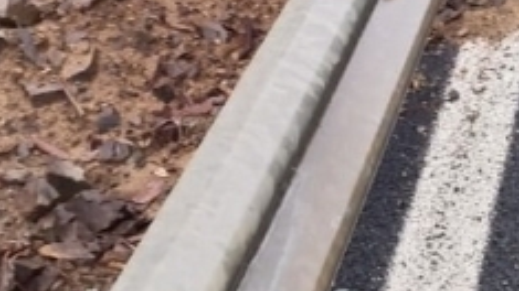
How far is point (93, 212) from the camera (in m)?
2.869
